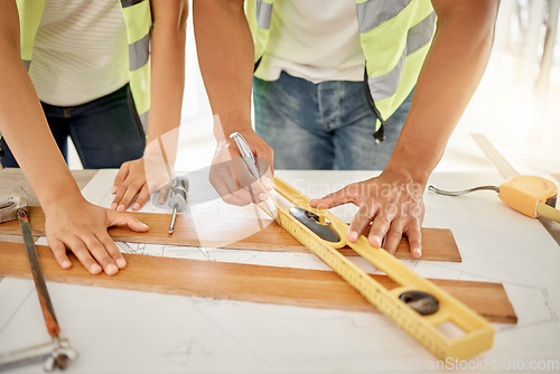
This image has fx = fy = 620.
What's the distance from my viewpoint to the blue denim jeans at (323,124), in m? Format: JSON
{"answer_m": 1.53}
